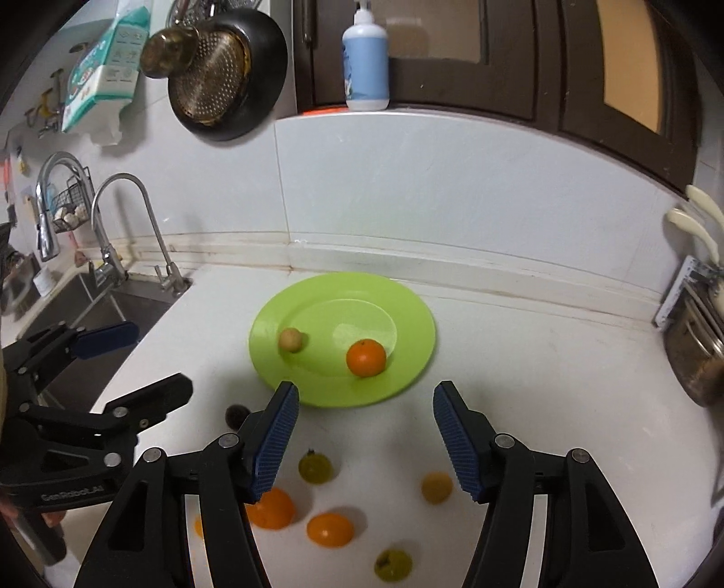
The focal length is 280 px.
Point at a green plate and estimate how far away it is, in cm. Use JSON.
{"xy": [335, 309], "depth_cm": 36.5}
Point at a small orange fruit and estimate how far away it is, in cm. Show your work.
Location: (365, 356)
Endpoints: (345, 358), (386, 358)
Size in the image = 386 - 345 = 41 px
Real size ≈ 4.0 cm
Distance = focal length · real size / size in the image = 280 · 4.0 / 41 = 27.3 cm
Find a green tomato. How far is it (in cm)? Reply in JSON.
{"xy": [315, 466], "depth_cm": 19.5}
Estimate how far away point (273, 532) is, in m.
0.165
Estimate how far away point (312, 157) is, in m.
0.338
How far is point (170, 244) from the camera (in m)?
0.490
